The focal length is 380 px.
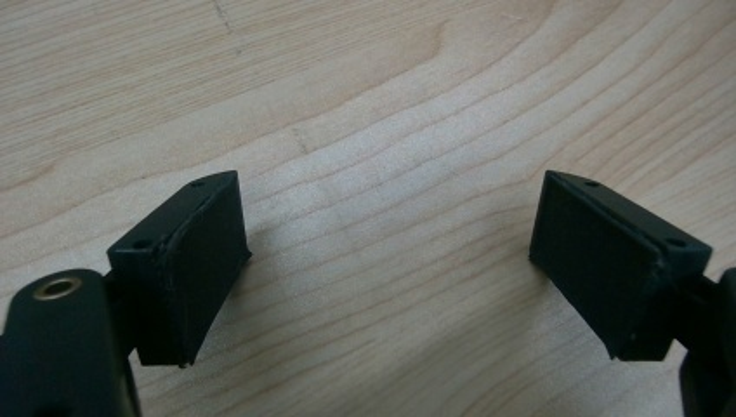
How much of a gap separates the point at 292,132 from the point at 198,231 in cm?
5.4

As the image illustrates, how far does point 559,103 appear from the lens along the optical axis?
123 mm

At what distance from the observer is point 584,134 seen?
0.387 feet

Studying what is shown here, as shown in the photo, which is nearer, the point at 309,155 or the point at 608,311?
the point at 608,311

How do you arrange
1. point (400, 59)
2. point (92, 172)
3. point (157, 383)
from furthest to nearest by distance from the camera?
point (400, 59) → point (92, 172) → point (157, 383)

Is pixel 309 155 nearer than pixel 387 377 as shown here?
No

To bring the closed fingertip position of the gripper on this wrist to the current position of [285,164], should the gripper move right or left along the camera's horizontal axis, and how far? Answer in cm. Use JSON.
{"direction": "left", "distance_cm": 3.5}

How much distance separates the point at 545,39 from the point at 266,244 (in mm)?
120

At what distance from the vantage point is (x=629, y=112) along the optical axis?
0.122 meters

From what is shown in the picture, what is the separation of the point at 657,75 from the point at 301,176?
12.6 cm

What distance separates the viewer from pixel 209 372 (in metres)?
0.088

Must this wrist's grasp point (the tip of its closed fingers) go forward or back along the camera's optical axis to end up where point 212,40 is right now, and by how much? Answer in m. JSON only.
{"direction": "forward", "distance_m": 0.018}

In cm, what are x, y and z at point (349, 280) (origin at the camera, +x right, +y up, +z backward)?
(-0.4, -1.9, -9.8)

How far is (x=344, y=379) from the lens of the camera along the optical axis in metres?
0.088

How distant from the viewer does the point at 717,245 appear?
103 mm

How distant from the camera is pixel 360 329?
9.3 centimetres

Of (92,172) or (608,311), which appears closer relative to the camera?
(608,311)

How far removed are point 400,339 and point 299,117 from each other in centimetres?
7.2

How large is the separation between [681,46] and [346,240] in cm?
14.0

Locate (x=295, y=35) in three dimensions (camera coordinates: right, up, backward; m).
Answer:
(-0.025, 0.061, -0.132)

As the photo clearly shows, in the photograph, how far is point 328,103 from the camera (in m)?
0.120

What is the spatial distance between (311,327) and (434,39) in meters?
0.105

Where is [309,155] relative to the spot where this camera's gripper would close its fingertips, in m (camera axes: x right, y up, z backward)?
(-0.028, 0.022, 0.000)

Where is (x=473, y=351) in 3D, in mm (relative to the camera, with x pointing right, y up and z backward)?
(26, -35, -91)

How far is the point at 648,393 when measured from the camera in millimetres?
88

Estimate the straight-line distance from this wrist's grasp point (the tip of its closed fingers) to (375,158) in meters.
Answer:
0.023

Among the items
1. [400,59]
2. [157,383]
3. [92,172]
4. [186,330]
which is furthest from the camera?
[400,59]
